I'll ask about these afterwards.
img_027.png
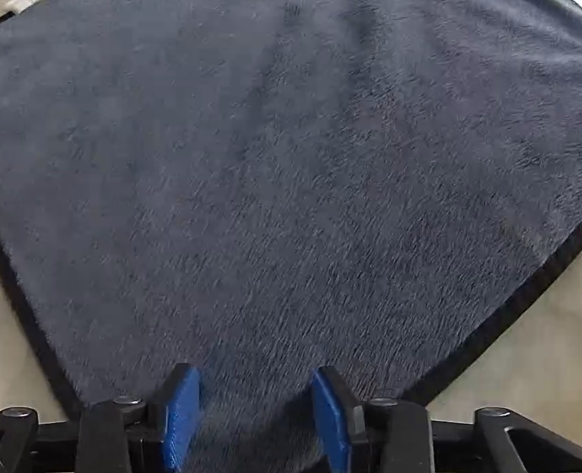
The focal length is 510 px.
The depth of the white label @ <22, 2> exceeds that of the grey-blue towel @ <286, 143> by 45 mm.
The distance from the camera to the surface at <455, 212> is 204 mm.
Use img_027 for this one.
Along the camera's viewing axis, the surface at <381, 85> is 231 mm out.
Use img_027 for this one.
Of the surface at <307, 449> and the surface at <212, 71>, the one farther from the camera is the surface at <212, 71>.
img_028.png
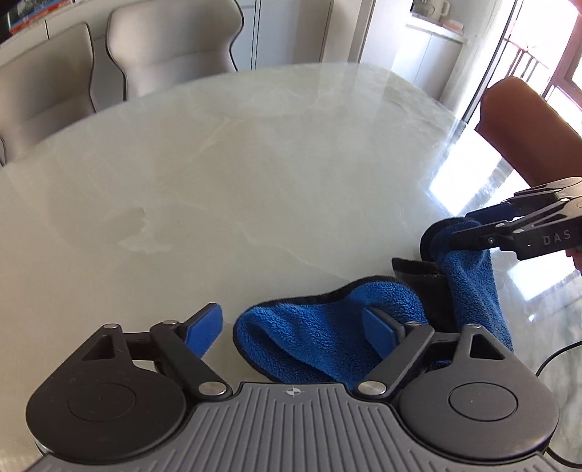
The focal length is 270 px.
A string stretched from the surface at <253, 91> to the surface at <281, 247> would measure 260 mm.
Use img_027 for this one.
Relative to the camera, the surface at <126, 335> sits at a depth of 173 mm.
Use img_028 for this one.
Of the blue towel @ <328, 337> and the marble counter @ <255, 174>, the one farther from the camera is the marble counter.
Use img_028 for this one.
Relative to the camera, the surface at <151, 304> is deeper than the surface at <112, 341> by 90 mm.
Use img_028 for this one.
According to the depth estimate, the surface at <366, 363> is 131 mm from the camera.
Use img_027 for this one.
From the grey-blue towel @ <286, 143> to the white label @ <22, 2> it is 198 mm.
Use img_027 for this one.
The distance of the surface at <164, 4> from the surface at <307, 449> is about 228 mm.
